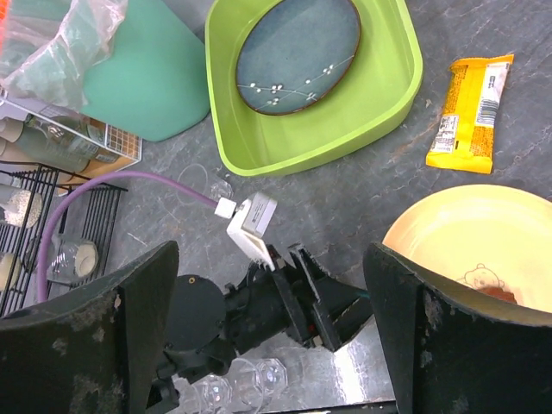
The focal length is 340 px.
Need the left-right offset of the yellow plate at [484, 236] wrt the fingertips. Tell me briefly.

I'd say 223 mm to the right.

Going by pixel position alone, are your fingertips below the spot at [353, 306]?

No.

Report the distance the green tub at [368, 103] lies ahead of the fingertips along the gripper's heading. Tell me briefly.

Approx. 314 mm.

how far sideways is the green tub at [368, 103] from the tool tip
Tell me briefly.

Approximately 133 mm to the right.

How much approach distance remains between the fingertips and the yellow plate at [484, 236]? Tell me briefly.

Roughly 115 mm ahead of the tips.

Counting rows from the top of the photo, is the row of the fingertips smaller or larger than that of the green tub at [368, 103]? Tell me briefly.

The row number is larger for the fingertips.

